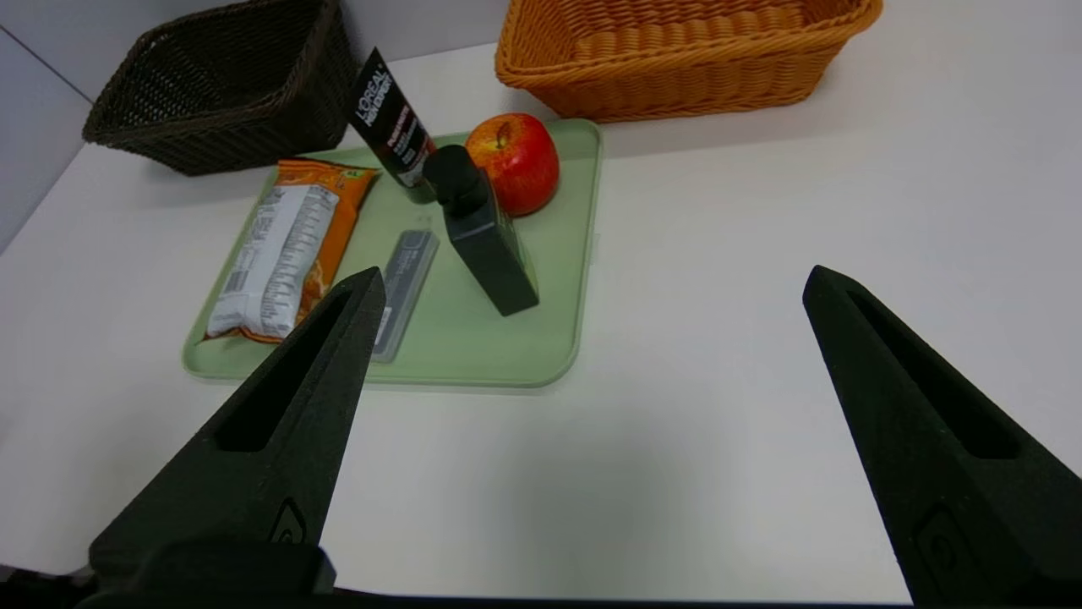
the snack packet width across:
8cm
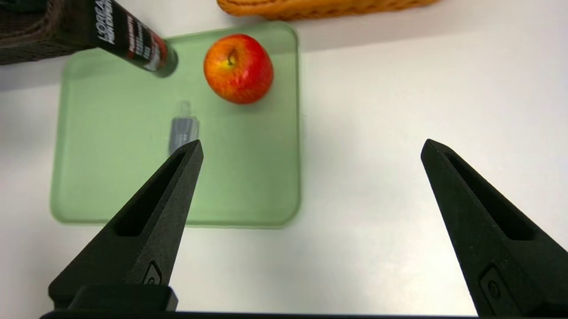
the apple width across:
8cm
